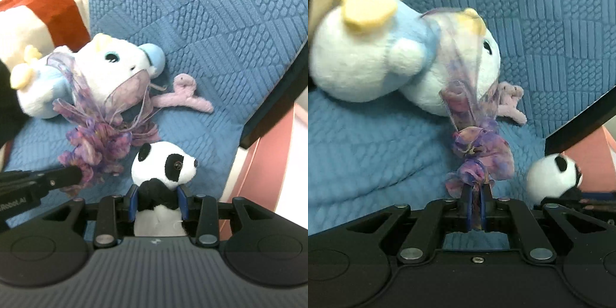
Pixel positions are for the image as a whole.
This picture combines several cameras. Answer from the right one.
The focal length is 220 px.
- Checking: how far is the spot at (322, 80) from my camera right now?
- Around 0.149 meters.
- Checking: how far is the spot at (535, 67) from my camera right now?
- Around 0.314 meters.
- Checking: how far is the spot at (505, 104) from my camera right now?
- Around 0.322 meters.
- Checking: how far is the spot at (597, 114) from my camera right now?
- Around 0.325 meters.
